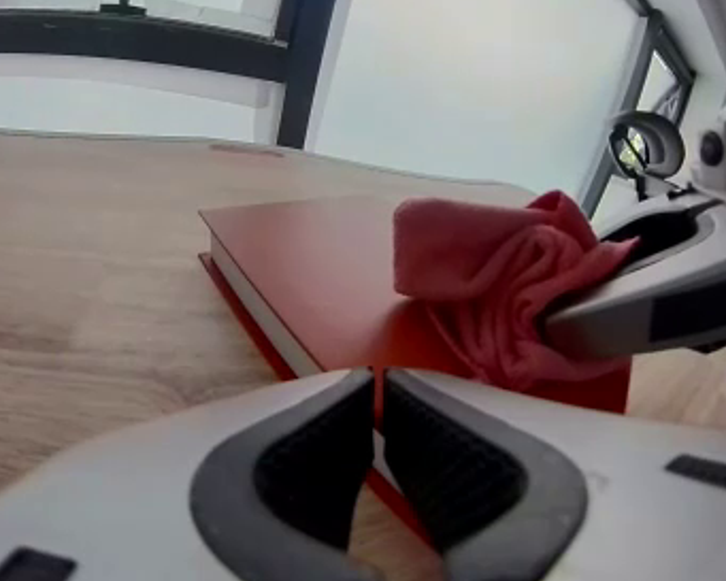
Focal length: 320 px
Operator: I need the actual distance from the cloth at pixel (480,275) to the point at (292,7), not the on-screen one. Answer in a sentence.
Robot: The direct distance between the cloth at pixel (480,275) and the point at (292,7) works out to 31.6 inches.
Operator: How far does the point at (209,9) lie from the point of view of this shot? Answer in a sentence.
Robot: The camera depth at the point at (209,9) is 21.7 inches.
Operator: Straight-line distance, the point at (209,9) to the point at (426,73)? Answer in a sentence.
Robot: The Euclidean distance from the point at (209,9) to the point at (426,73) measures 26.1 inches.
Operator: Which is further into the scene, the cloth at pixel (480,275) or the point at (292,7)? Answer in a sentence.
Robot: Comparing how far the cloth at pixel (480,275) and the point at (292,7) are from the camera, the farther is the point at (292,7).
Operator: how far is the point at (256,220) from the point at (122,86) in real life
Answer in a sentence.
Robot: distance from the point at (122,86) to the point at (256,220) is roughly 30.5 inches
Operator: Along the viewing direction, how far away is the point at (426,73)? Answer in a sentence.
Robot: Seen from the camera, the point at (426,73) lies at a depth of 33.0 inches.
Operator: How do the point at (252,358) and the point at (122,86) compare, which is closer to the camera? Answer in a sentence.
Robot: Comparing the point at (252,358) and the point at (122,86), the smaller distance from the camera belongs to the point at (252,358).
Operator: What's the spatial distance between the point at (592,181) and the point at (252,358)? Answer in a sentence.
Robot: The direct distance between the point at (592,181) and the point at (252,358) works out to 76.4 inches.
